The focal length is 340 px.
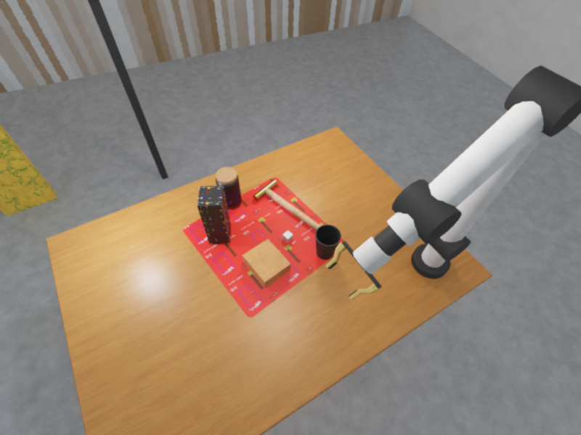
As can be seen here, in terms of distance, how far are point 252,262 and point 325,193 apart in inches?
16.59

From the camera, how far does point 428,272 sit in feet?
3.515

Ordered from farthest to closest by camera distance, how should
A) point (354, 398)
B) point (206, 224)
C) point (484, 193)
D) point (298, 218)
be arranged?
1. point (354, 398)
2. point (298, 218)
3. point (206, 224)
4. point (484, 193)

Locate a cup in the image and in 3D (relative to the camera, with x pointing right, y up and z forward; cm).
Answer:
(327, 238), at (12.4, -7.2, 113.1)

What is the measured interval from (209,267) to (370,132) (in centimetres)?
215.6

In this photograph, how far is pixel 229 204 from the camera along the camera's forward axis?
1217 mm

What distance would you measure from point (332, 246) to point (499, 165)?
0.522m

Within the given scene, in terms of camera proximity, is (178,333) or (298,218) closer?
(178,333)

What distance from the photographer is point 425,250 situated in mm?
1079

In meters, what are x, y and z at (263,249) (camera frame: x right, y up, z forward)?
(-0.087, -0.106, 1.095)

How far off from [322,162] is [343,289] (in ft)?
1.896

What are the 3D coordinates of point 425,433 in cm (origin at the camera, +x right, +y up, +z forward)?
(62.2, -99.7, 154.8)

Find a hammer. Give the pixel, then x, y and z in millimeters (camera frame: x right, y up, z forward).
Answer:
(284, 204), at (-23, 50, 1239)

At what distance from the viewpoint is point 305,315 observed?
1013 millimetres

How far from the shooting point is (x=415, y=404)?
1617 millimetres

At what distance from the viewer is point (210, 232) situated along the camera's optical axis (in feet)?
3.592

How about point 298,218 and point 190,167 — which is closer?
point 298,218

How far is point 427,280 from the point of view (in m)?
1.091

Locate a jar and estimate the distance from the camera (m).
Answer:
[230, 186], 1.143 m

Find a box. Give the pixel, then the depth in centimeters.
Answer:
(266, 263), 106.5 centimeters

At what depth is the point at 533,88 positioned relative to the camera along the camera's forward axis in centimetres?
60.7
